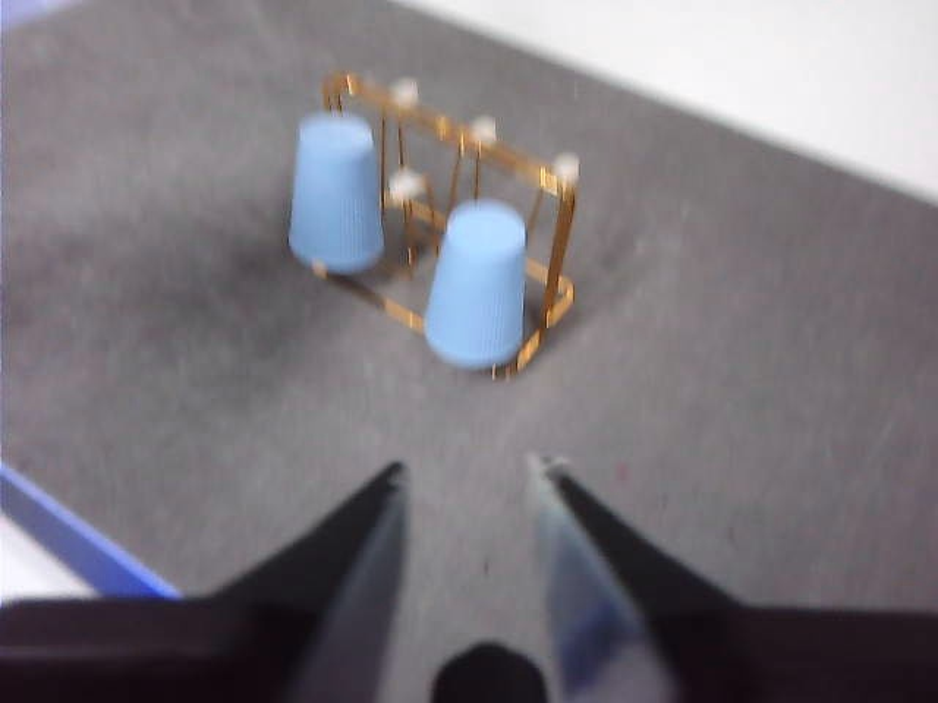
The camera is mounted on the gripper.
side shift to align with the blue cup at (337, 233):
left 11.4 cm
axial distance tip to the blue cup at (337, 233):
41.3 cm
